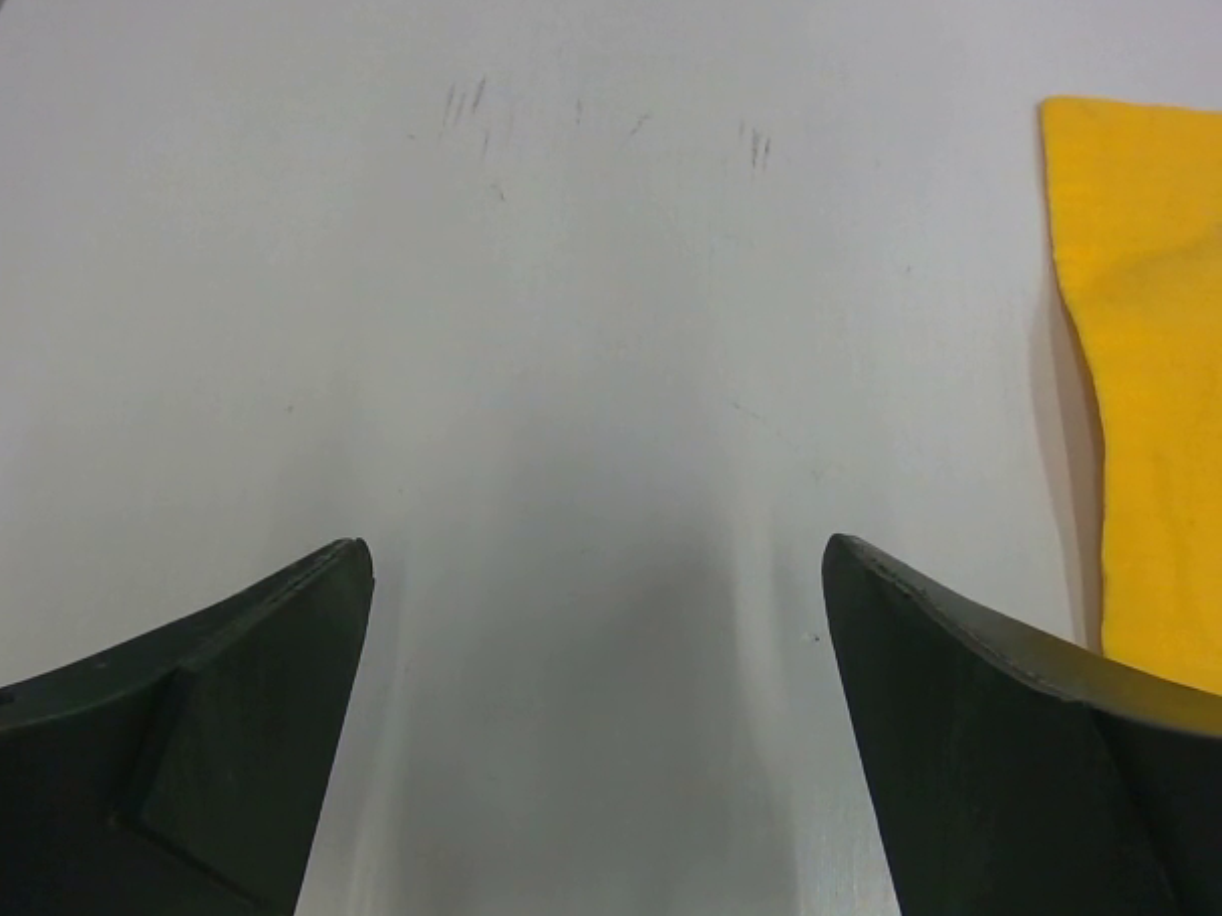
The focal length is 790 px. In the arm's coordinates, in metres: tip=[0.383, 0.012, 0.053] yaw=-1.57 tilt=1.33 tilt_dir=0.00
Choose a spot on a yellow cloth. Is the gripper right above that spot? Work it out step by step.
Yellow cloth: pixel (1134, 174)
Going straight down, the gripper lands at: (593, 611)
Gap right in the picture ≈ 0.159 m
Gap up in the picture ≈ 0.129 m
Picture right, in the arm's axes = (cos(yaw), sin(yaw)) = (cos(-1.57), sin(-1.57)) = (0.001, -1.000)
Picture up, in the arm's axes = (-sin(yaw), cos(yaw)) = (1.000, 0.001)
Move = gap right × picture right + gap up × picture up = 0.159 × (0.001, -1.000) + 0.129 × (1.000, 0.001) = (0.129, -0.159) m
Goal = tip + move = (0.383, 0.012) + (0.129, -0.159) = (0.512, -0.147) m
Distance to move = √(0.129² + (-0.159)²) = 0.205 m
Lined up (within 0.02 m)? 0.205 ≥ 0.02, so no
